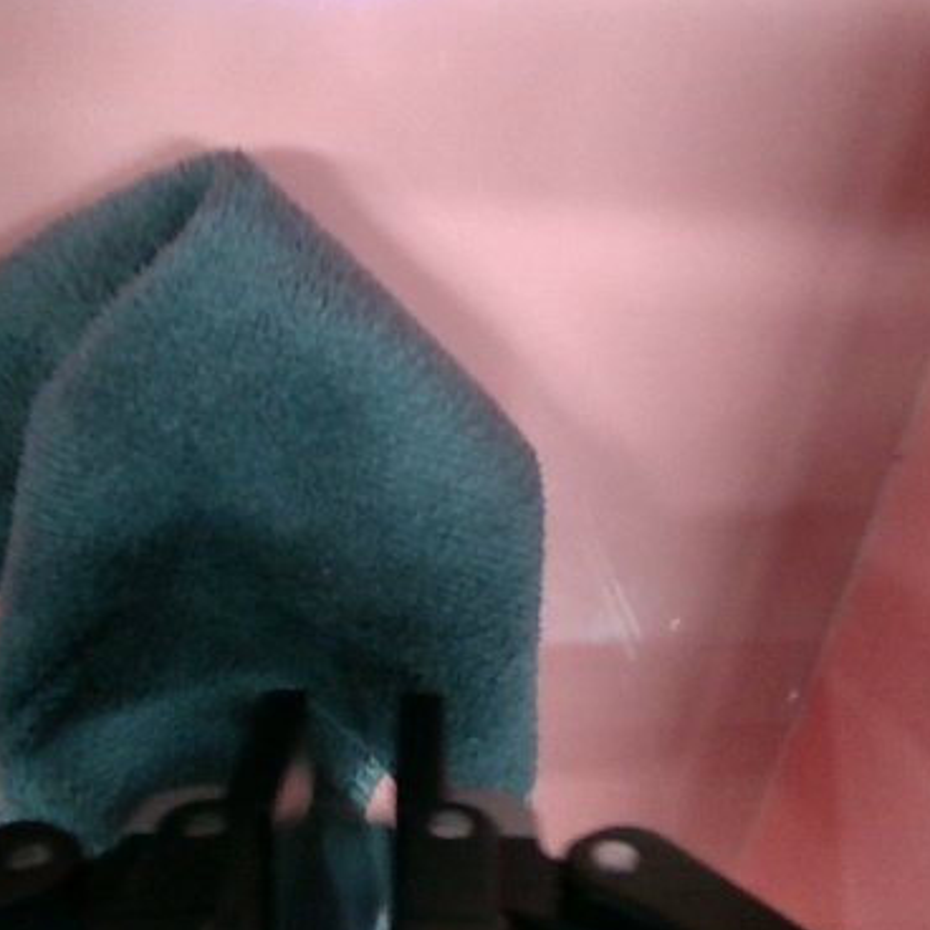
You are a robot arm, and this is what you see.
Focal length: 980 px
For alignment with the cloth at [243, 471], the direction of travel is left.
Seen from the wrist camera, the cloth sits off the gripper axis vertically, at 5.0 centimetres up.
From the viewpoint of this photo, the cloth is 14.9 centimetres away.
